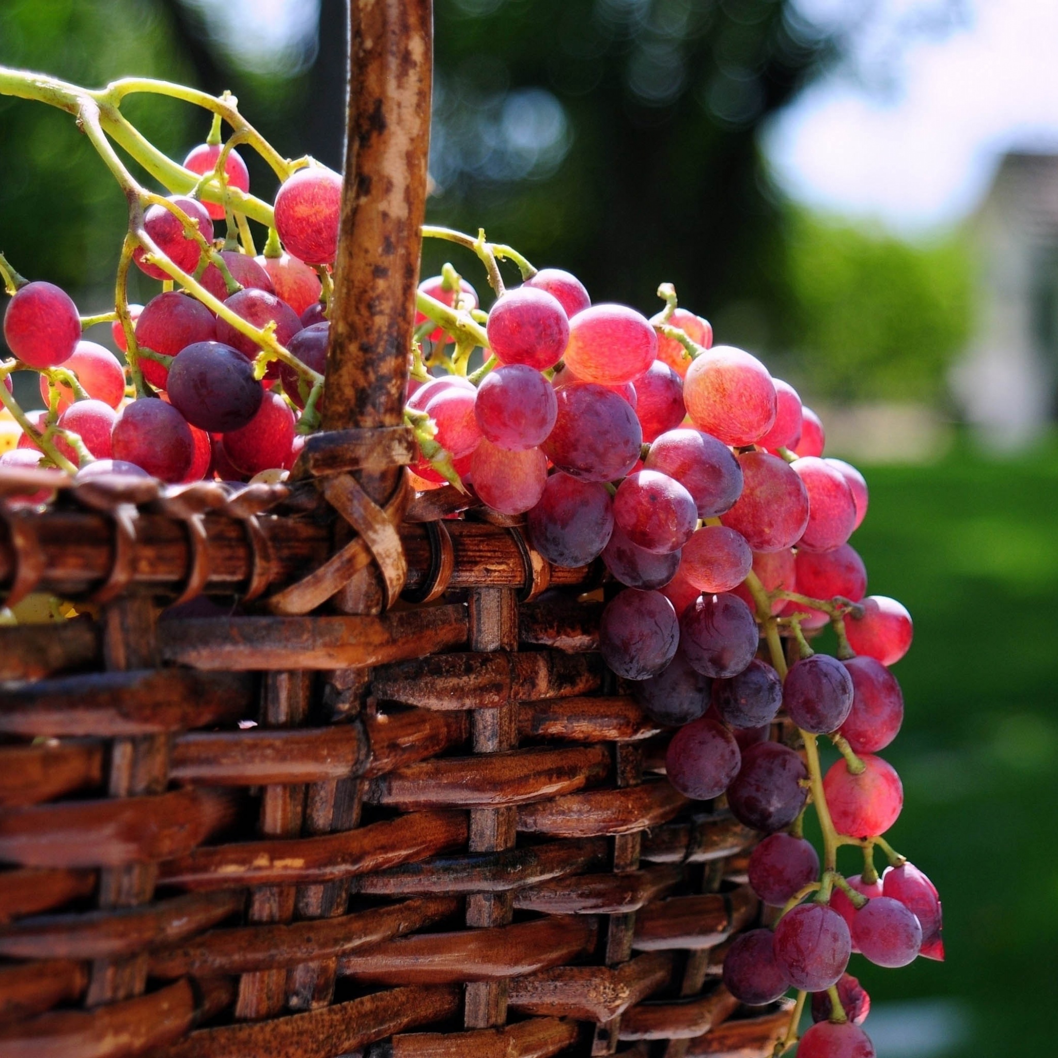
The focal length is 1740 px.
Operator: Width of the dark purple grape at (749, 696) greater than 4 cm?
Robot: Nope
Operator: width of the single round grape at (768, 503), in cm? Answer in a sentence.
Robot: The single round grape at (768, 503) measures 2 cm across.
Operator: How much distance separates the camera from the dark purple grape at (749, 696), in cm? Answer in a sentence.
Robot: The camera depth at the dark purple grape at (749, 696) is 39 cm.
